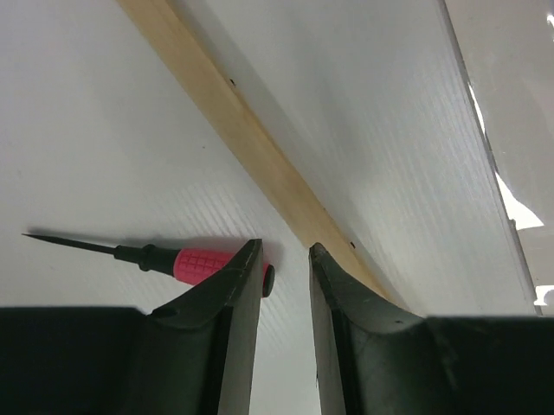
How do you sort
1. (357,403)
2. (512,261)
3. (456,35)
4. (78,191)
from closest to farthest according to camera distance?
(357,403), (456,35), (512,261), (78,191)

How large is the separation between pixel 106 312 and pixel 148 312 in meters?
0.21

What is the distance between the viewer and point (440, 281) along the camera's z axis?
0.19 m

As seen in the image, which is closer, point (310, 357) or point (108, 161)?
point (108, 161)

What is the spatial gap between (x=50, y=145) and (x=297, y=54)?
15.1 cm

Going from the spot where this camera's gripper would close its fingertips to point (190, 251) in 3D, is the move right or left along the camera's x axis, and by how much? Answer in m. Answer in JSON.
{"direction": "left", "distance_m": 0.054}

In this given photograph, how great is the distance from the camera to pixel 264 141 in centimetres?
17.5

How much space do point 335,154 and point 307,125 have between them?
0.80 inches

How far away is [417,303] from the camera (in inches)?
7.61

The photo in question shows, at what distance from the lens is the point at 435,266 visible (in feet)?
0.61

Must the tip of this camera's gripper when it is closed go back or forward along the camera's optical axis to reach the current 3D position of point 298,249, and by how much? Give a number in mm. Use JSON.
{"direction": "forward", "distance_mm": 44}

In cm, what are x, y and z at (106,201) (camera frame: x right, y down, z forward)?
(-10.5, -0.4, 20.1)

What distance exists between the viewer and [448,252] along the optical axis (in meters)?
0.18

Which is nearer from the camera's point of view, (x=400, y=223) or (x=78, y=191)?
(x=400, y=223)

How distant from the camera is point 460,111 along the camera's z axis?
0.16m

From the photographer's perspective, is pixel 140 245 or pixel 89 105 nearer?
pixel 89 105

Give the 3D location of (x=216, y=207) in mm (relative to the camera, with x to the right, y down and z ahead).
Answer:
(-37, 0, 192)

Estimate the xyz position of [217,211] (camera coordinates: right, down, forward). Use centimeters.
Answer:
(-3.6, 0.2, 19.3)

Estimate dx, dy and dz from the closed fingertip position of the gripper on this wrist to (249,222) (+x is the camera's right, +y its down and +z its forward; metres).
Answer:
(-0.019, -0.011, 0.043)

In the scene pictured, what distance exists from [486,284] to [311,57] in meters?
0.15

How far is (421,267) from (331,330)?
0.13m

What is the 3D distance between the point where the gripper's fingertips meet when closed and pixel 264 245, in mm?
47

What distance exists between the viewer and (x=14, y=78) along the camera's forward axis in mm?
185

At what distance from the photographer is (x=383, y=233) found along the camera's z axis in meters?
0.18

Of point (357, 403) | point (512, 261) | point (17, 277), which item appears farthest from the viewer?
point (17, 277)

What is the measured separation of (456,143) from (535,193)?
4.7 cm

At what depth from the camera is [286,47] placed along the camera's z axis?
16.1 cm
